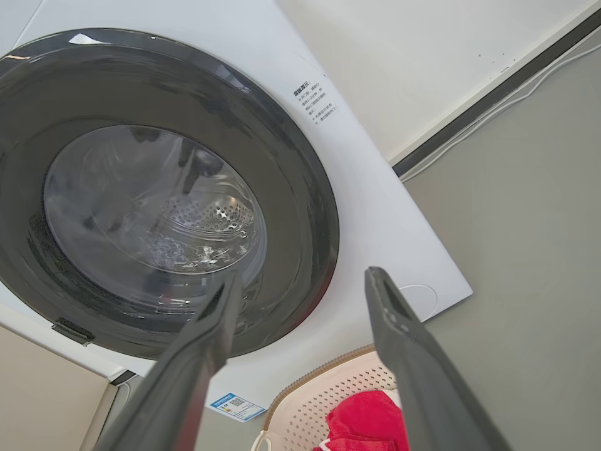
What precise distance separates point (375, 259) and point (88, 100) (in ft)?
1.53

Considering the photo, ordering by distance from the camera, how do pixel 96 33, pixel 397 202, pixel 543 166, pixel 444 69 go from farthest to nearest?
pixel 444 69 > pixel 543 166 > pixel 397 202 > pixel 96 33

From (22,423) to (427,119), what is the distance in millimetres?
2287

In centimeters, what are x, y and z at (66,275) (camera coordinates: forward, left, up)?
(48.3, 37.7, -8.1)

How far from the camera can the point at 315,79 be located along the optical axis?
39.1cm

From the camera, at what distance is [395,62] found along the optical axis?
1063mm

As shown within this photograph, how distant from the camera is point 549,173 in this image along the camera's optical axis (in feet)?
2.43

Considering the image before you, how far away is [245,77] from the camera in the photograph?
356mm

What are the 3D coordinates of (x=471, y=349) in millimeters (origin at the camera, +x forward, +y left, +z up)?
(555, -321, -233)

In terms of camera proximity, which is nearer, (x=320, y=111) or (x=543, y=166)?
(x=320, y=111)

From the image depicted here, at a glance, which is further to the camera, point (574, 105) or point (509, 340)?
point (574, 105)

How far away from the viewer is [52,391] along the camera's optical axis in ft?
4.90

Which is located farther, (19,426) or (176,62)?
(19,426)

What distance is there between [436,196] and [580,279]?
496 mm

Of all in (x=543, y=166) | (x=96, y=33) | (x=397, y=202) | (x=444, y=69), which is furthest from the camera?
(x=444, y=69)

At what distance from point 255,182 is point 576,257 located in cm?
59.8

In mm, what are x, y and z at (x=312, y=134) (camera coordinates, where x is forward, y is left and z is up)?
(422, -16, 121)

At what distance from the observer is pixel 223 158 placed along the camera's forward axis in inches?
15.86

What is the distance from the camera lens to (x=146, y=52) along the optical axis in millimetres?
338

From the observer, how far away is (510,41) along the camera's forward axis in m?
1.08

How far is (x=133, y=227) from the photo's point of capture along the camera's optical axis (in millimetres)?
507

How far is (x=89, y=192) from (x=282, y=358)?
47.9cm

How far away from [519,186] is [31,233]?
1003 millimetres
